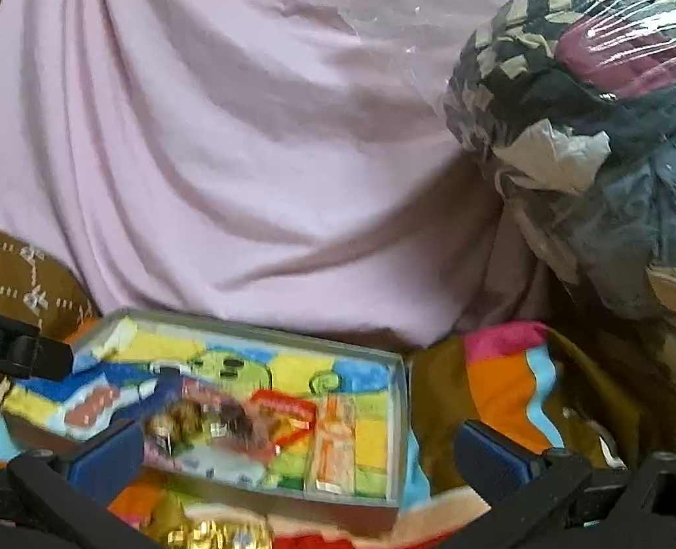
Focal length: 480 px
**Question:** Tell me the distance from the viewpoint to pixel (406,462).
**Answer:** Approximately 368 millimetres.

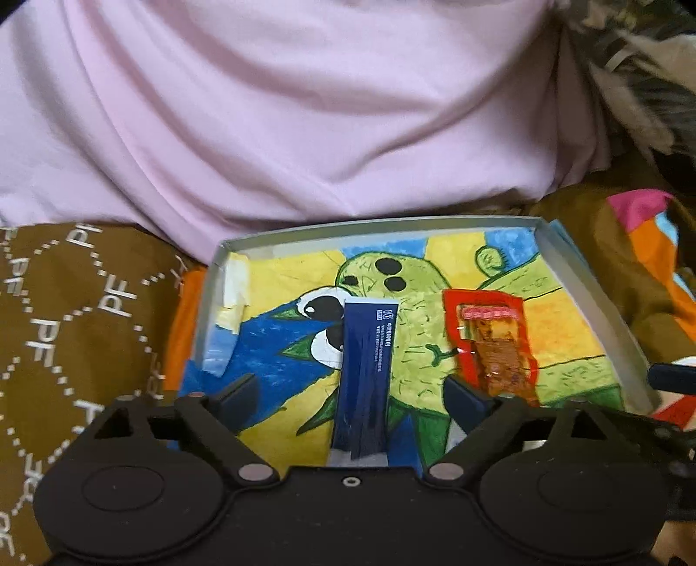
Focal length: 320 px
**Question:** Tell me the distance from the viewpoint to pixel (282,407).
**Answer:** Approximately 221 millimetres.

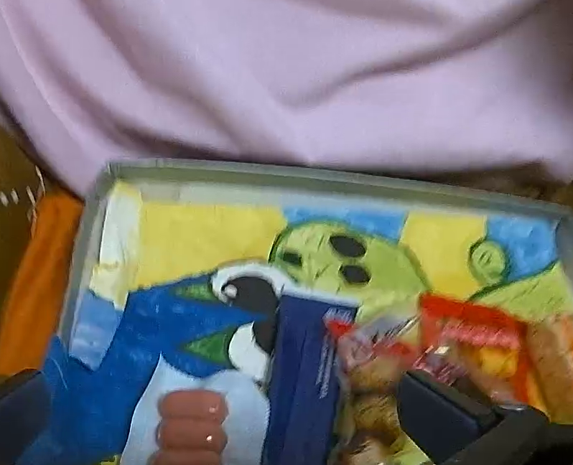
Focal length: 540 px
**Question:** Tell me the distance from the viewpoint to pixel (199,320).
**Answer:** Approximately 290 millimetres.

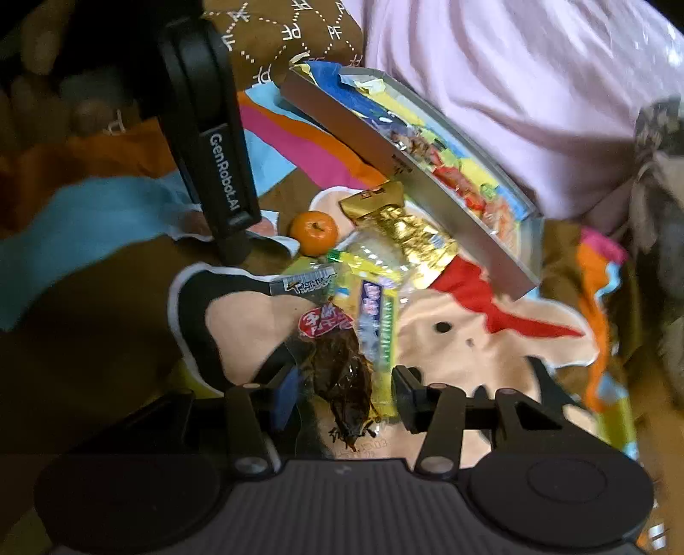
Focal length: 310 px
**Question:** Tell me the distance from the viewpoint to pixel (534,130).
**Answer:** Approximately 433 millimetres.

